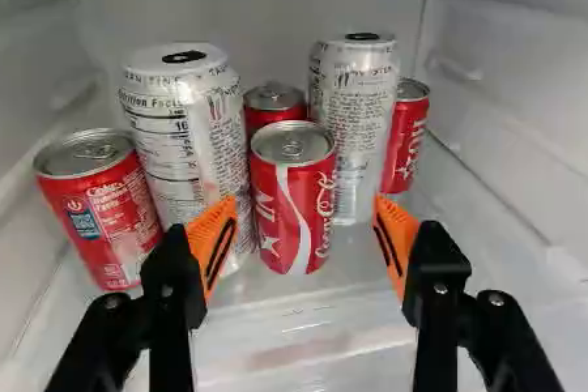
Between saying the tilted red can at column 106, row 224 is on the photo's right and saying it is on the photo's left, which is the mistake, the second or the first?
the first
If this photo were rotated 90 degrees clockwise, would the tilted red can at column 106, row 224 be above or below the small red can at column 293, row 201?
above
